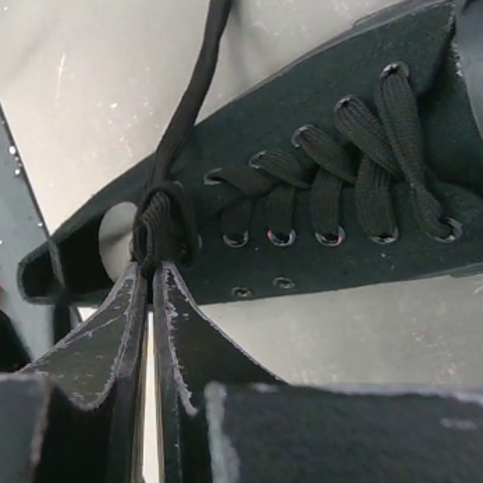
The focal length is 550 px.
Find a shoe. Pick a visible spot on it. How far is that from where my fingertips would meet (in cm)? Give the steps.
Where the fingertips would meet: pixel (151, 275), depth ≈ 14.9 cm
Shoe: pixel (436, 144), depth ≈ 14.9 cm
Ahead = object depth - fingertip depth = 14.9 - 14.9 = 0.0 cm
Right of the fingertips ≈ 7.8 cm
Down from the fingertips ≈ -3.6 cm
Total distance = sqrt(ahead^2 + right^2 + down^2) = sqrt(0.0^2 + 7.8^2 + (-3.6)^2) = 8.6 cm
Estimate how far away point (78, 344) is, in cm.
9.0
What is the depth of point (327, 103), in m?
0.175
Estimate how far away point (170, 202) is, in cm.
18.3
